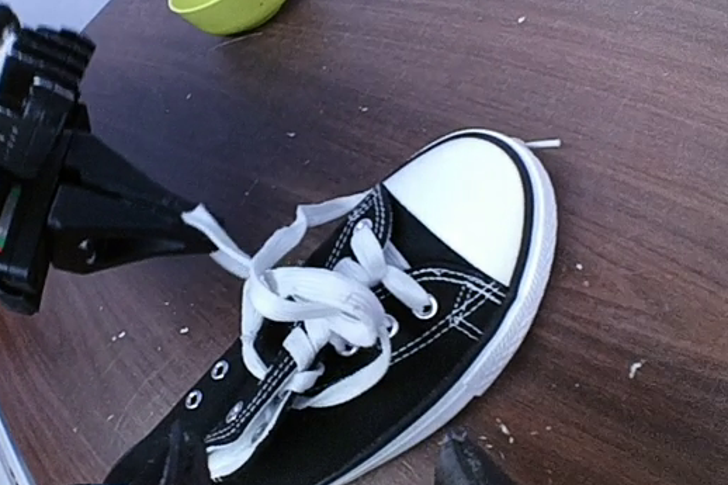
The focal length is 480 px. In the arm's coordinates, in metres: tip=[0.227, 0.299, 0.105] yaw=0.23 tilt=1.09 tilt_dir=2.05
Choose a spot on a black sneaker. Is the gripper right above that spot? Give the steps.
Black sneaker: pixel (366, 346)
Where the gripper would land: (425, 469)
Error right in the picture ~ -0.008 m
Error up in the picture ~ 0.044 m
Picture right, in the arm's axes = (cos(yaw), sin(yaw)) = (cos(0.23), sin(0.23)) = (0.974, 0.228)
Picture up, in the arm's axes = (-sin(yaw), cos(yaw)) = (-0.228, 0.974)
Move = error right * picture right + error up * picture up = -0.008 * (0.974, 0.228) + 0.044 * (-0.228, 0.974) = (-0.018, 0.041) m
Goal = tip + move = (0.227, 0.299) + (-0.018, 0.041) = (0.209, 0.340) m
Length of the move = sqrt((-0.018)**2 + 0.041**2) = 0.045 m
Lined up (within 0.02 m)? 0.045 >= 0.02, so no
